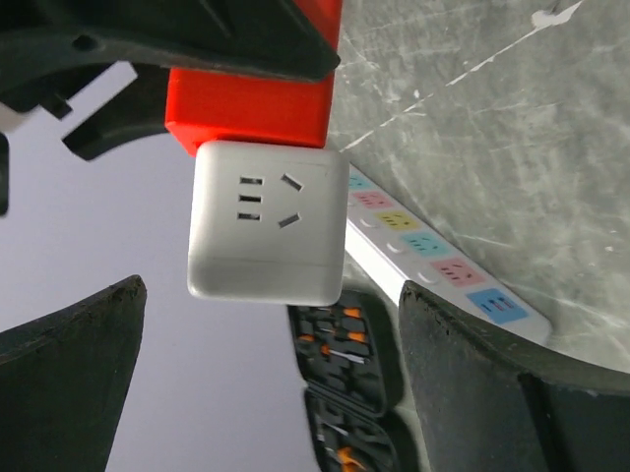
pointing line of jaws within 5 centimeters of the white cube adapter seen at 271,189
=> yes
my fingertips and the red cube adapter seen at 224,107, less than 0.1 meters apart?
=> yes
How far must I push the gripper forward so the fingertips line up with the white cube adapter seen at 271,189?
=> 2.7 centimeters
